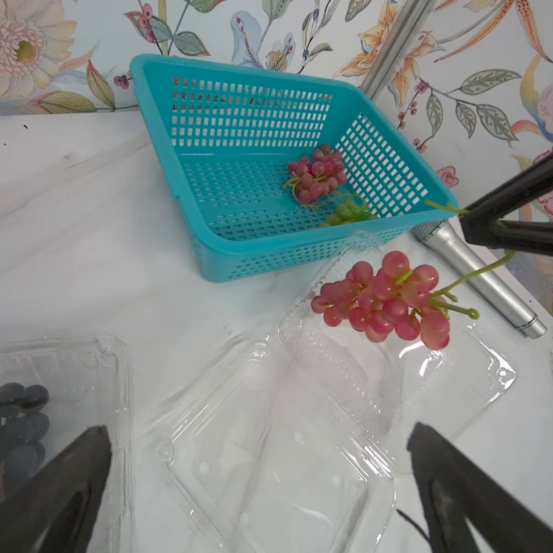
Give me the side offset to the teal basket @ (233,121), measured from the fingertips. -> Left 38 mm
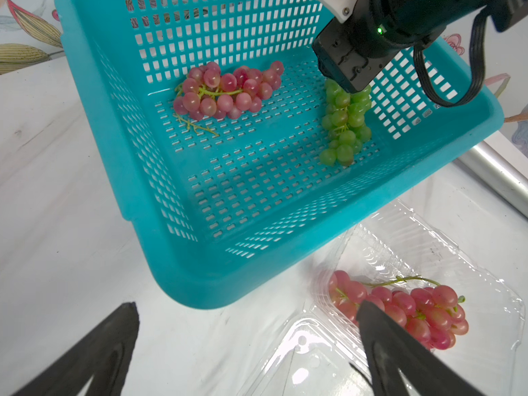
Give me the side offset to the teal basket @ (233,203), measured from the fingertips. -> Left 18 mm
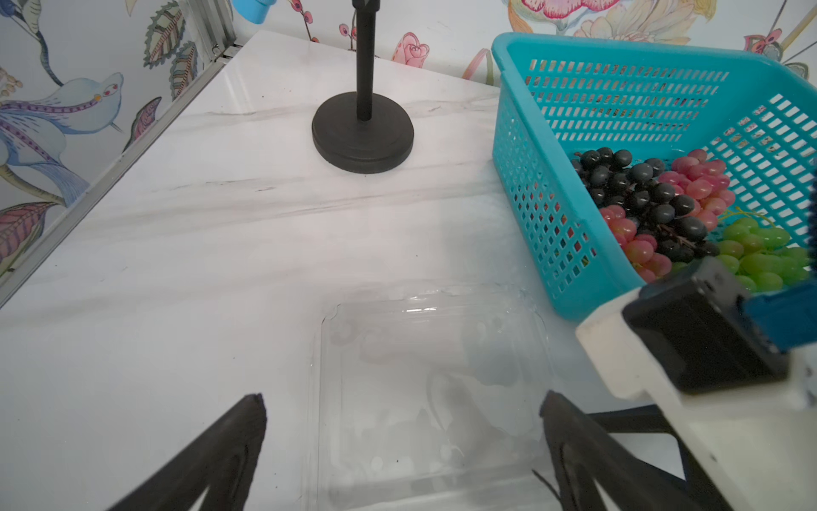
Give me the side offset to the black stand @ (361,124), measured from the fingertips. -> Left 45 mm
